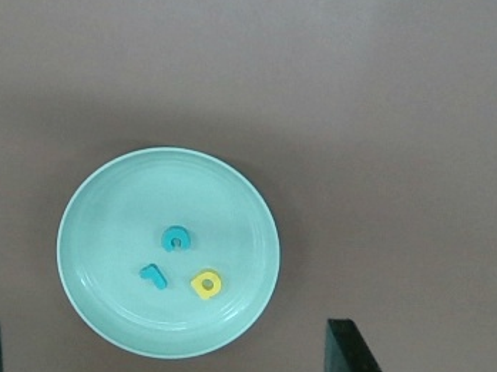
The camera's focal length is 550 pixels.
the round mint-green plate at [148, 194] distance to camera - 50.2 centimetres
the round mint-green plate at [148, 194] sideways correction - Left: 3.6 centimetres
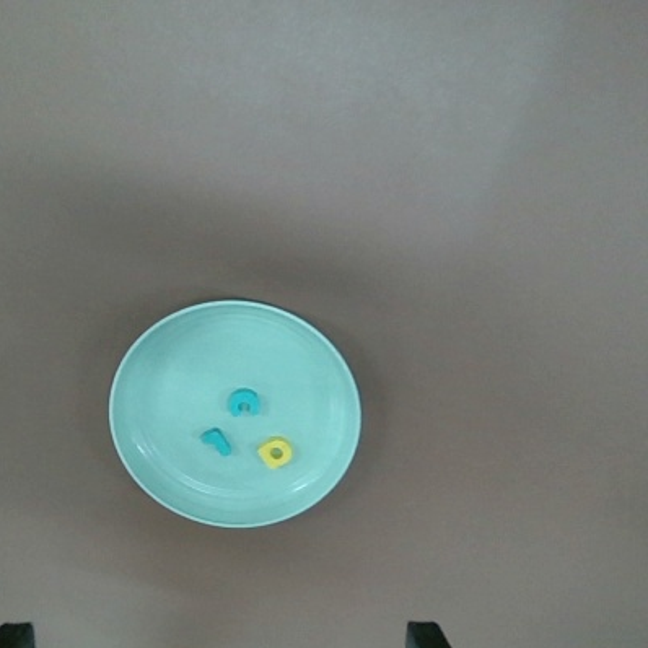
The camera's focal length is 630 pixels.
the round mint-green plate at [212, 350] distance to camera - 49.8 centimetres
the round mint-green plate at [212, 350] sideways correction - Left: 2.9 centimetres
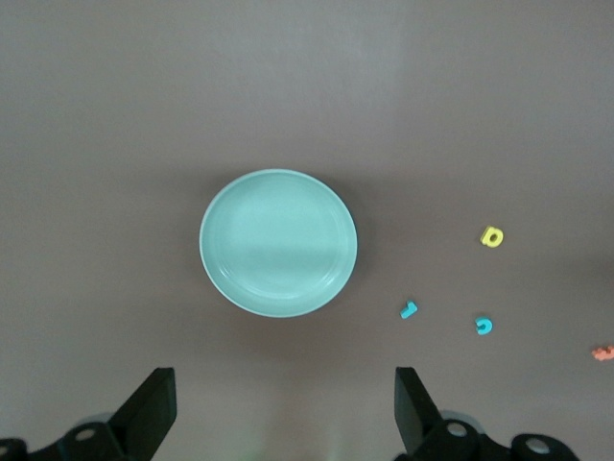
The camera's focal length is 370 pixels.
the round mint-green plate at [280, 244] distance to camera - 49.1 centimetres
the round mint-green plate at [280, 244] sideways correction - Left: 2.9 centimetres
